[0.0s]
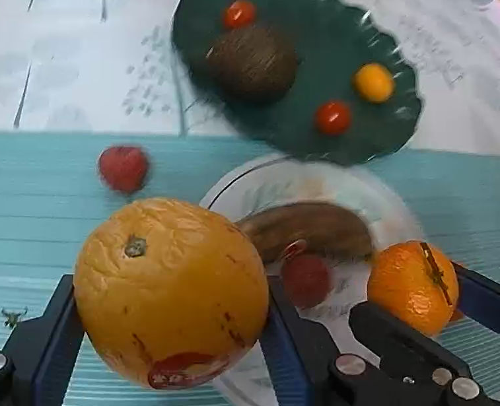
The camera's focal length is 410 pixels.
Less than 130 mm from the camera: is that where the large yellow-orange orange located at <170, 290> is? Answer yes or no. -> Yes.
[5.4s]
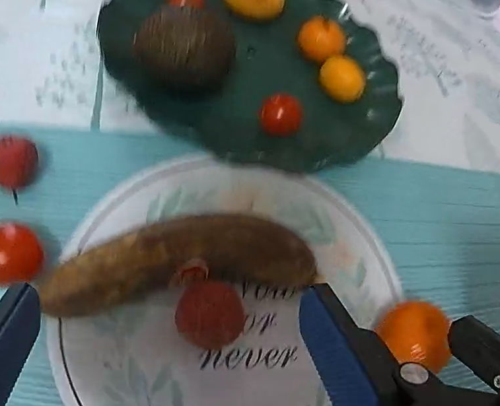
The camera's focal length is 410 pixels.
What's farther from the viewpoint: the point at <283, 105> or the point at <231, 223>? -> The point at <283, 105>.
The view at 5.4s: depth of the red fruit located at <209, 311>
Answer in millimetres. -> ~182 mm.
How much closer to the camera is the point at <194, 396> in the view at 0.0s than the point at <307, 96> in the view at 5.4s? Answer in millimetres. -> 81 mm.
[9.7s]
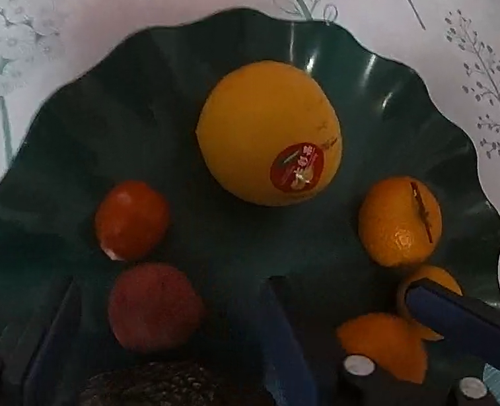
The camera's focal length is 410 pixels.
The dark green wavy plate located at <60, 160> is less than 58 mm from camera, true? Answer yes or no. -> No.
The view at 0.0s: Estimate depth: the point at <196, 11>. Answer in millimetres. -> ~344 mm.
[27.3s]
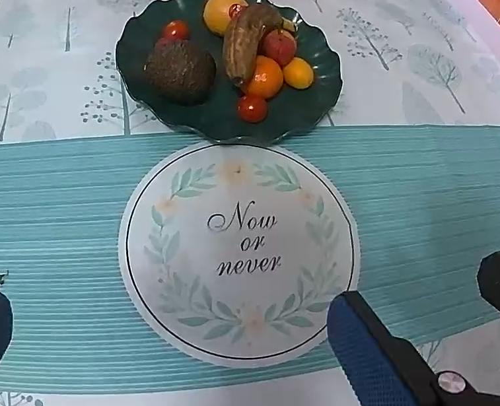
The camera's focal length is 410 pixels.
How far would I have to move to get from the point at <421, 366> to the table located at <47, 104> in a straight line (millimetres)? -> ~403 mm.
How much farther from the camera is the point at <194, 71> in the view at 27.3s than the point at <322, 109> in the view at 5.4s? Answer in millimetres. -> 52 mm.
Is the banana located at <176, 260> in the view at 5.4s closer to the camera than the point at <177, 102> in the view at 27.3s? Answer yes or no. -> Yes.
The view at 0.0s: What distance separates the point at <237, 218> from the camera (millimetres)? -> ~281 mm.
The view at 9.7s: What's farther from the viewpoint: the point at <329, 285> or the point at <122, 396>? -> The point at <329, 285>.
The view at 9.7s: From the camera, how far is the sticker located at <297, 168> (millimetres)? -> ~138 mm.
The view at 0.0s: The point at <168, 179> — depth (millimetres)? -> ~280 mm.
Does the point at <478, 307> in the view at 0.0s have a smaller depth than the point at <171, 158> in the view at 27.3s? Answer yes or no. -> Yes.
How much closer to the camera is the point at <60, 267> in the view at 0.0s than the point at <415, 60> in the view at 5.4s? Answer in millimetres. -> 159 mm.
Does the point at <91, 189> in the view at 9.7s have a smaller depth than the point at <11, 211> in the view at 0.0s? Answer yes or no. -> Yes.
